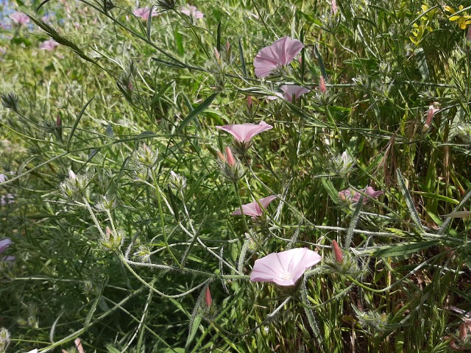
The surface at (413, 63) or the grass blade at (408, 199): which one is nearer the camera? the grass blade at (408, 199)
What distance separates the surface at (434, 48) from the grass blade at (408, 199), in cm? 17.4cm
What depth does the camera see the surface at (434, 48) at, in cm? 56.5cm
what depth is the surface at (405, 168) at
Answer in cm. 53.7cm
